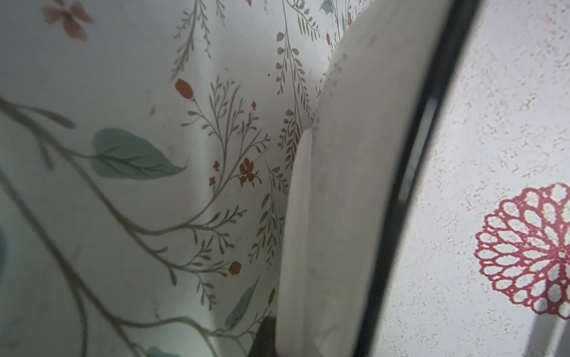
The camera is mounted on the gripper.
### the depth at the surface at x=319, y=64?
212 millimetres

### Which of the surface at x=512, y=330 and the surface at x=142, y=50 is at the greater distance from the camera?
the surface at x=512, y=330

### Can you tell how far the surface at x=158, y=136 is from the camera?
95 millimetres

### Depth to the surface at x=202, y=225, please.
116 millimetres

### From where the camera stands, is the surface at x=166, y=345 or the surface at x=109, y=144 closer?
the surface at x=109, y=144

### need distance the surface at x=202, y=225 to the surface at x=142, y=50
65 millimetres

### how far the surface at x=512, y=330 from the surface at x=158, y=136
606 millimetres

